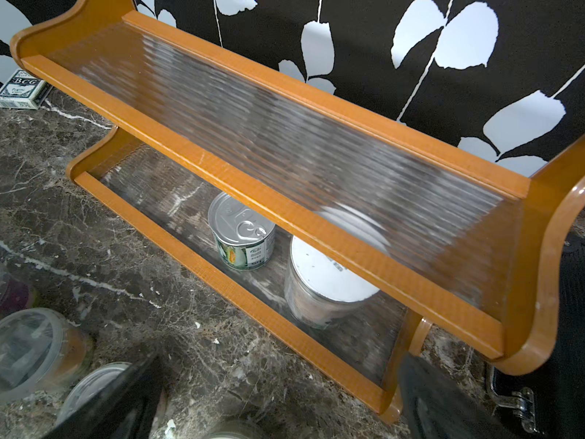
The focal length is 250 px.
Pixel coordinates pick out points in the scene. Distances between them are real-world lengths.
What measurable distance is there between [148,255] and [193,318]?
0.342 ft

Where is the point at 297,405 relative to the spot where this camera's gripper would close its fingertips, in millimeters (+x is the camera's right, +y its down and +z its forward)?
(10, 126, 156)

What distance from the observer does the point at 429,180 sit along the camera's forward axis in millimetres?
214

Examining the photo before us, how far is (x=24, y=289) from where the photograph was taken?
10.00 inches

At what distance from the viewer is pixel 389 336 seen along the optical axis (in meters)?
0.292

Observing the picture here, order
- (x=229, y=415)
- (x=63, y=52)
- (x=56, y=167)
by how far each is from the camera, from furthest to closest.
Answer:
(x=56, y=167), (x=63, y=52), (x=229, y=415)

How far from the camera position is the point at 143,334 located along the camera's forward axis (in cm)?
26.6

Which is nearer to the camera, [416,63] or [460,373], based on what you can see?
[460,373]

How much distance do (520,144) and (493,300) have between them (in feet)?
1.298

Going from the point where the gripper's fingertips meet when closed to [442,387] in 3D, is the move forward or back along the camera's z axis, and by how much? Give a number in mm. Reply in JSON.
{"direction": "back", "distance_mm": 19}

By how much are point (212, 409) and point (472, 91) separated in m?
0.548

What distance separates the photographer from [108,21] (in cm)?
29.0

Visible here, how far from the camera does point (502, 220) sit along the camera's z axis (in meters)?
0.198

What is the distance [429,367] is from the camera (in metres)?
0.085

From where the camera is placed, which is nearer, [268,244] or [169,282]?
[268,244]

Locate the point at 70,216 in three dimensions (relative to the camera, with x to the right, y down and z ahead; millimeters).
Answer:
(-319, -5, 330)

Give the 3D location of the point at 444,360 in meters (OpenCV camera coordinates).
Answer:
(0.171, 0.150, 0.286)

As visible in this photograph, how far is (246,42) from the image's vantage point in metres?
0.551

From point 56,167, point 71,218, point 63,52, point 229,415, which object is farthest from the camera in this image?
point 56,167

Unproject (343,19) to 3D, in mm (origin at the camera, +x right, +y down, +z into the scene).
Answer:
(85, -318, 435)

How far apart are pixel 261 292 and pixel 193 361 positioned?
0.335ft

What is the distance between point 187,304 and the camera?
11.31 inches

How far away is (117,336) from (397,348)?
0.315 meters

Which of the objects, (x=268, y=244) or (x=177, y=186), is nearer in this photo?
(x=268, y=244)

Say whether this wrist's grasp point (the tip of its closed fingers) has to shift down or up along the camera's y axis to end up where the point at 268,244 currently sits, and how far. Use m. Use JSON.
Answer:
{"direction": "up", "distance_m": 0.026}

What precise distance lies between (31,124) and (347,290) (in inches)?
23.29

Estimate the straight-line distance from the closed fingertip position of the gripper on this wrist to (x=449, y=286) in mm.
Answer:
136
